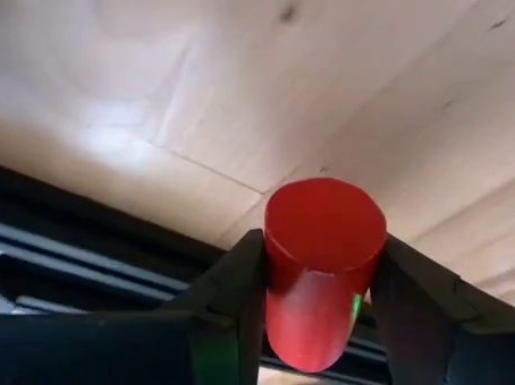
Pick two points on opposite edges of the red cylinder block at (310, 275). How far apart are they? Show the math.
Actual size: about 2.5 cm
Endpoints: (269, 275), (373, 275)
Size in the image = 373 - 269 = 104 px
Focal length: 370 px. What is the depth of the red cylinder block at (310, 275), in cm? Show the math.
Distance = focal length * actual size / size in the image = 370 * 2.5 / 104 = 8.9 cm
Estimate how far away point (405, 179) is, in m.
0.12
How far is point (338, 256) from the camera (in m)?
0.08
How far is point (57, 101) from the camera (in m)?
0.10
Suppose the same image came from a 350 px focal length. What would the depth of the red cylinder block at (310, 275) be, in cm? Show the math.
Distance = focal length * actual size / size in the image = 350 * 2.5 / 104 = 8.4 cm
